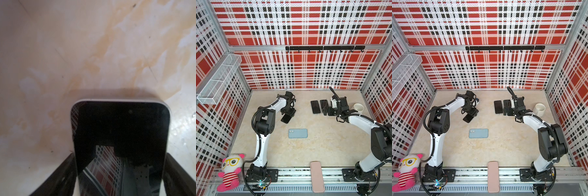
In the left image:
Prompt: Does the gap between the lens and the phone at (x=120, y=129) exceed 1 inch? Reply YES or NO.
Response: YES.

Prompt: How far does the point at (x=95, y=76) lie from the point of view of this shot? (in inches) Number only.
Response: 3.1

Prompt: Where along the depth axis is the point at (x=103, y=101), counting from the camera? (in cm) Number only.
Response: 7.8

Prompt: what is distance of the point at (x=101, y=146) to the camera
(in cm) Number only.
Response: 8.6

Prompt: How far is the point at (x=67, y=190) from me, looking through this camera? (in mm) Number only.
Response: 85

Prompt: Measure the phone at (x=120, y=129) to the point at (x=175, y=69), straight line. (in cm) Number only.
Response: 5.6

